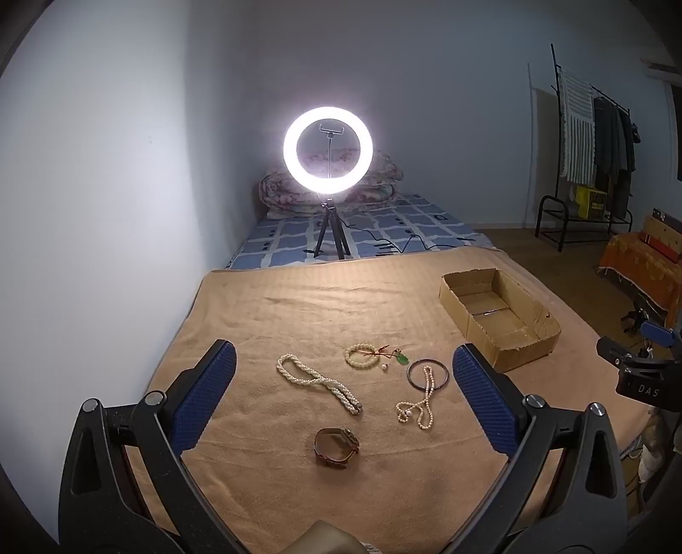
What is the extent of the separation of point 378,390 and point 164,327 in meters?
0.470

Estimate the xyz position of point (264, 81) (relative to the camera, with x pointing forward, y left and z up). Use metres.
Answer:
(1.394, 0.522, 1.273)

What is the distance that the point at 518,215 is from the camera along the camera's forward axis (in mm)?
1968

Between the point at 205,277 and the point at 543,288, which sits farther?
the point at 205,277

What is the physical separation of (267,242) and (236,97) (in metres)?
0.727

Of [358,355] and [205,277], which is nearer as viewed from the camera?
[358,355]

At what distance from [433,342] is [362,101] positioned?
1.656 m

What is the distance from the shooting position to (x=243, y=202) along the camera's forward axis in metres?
1.107

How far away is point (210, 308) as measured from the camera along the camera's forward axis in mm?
601

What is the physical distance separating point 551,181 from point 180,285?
2.848m

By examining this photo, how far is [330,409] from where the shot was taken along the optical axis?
0.356 metres

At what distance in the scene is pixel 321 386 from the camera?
397mm

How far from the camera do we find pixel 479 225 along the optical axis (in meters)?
2.004

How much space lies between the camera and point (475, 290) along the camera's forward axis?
58.7 cm

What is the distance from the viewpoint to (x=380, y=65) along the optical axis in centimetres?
139.7

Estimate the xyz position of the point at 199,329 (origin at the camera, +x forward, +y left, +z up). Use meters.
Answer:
(0.529, 0.326, -0.136)

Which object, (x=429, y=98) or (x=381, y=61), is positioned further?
(x=429, y=98)

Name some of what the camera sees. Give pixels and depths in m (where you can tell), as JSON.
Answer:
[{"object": "cream bead bracelet", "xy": [361, 356]}, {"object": "thin pearl strand", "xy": [423, 405]}, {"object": "tan blanket", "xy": [299, 307], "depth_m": 0.602}, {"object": "tripod", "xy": [328, 149]}, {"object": "green pendant", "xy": [401, 360], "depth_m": 0.434}, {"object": "twisted pearl necklace", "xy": [317, 378]}]
